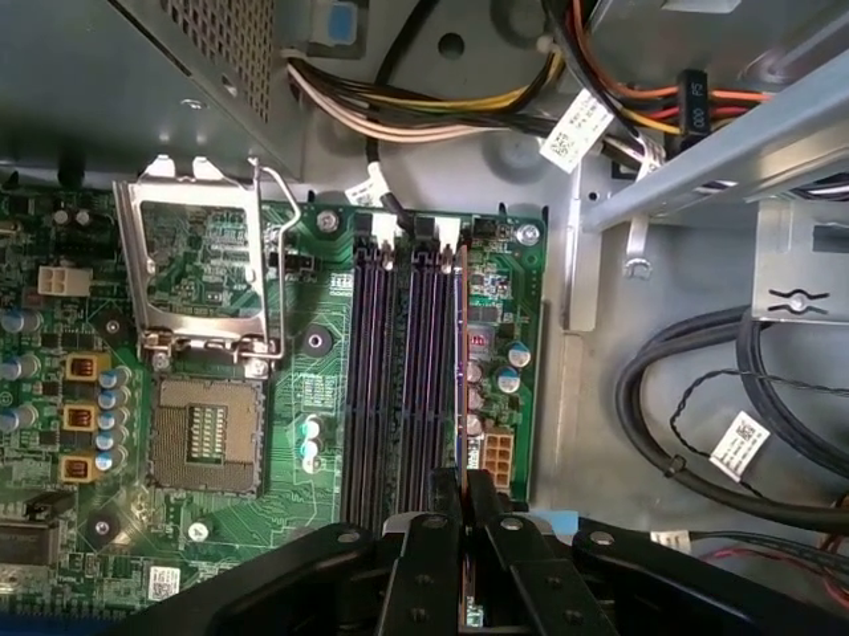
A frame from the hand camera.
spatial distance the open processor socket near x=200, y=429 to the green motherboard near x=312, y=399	0.043 meters.
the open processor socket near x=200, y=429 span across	0.040 meters.
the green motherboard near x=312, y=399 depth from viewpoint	0.192 meters.
